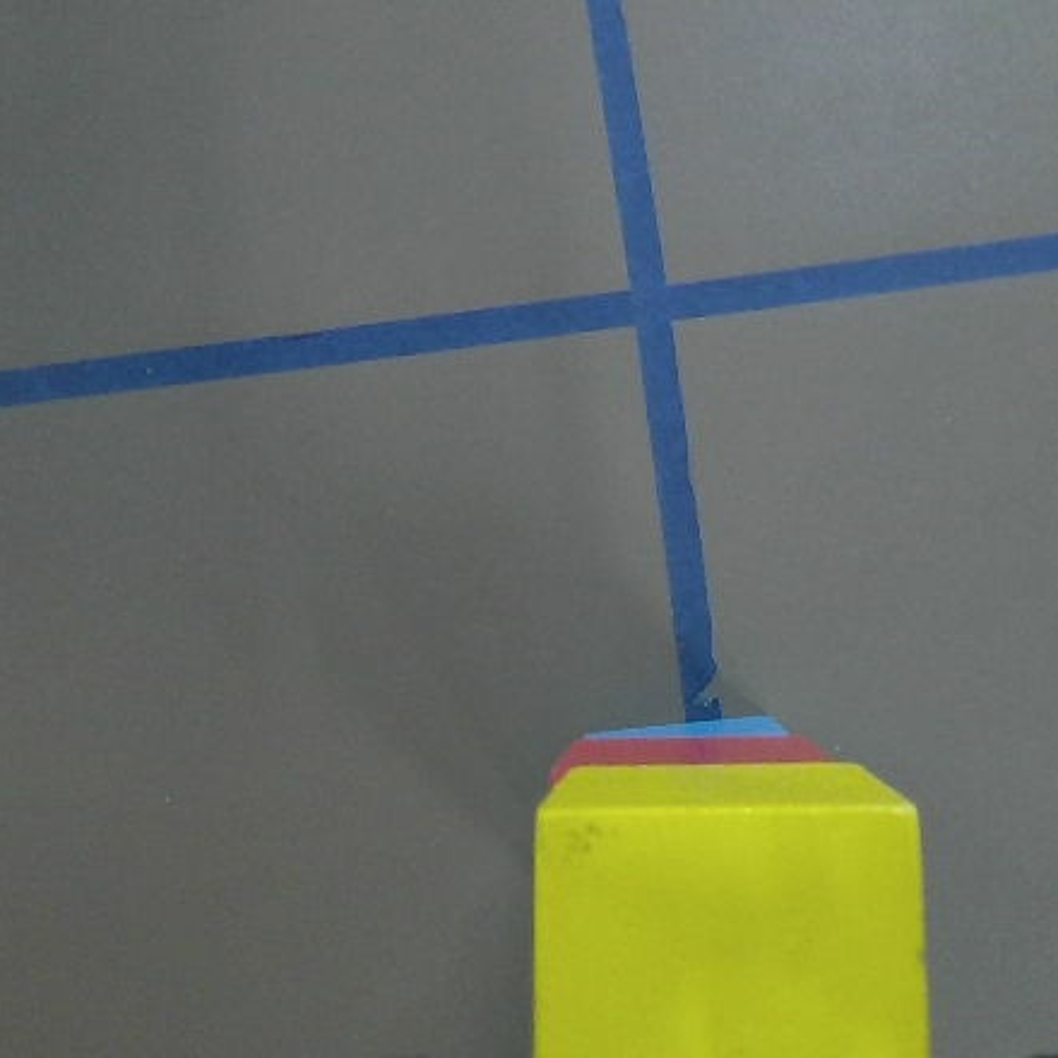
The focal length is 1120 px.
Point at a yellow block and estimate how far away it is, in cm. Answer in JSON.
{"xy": [729, 912], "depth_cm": 14.2}
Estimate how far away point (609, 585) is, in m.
0.293
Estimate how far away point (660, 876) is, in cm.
14.3
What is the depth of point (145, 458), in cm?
29.9
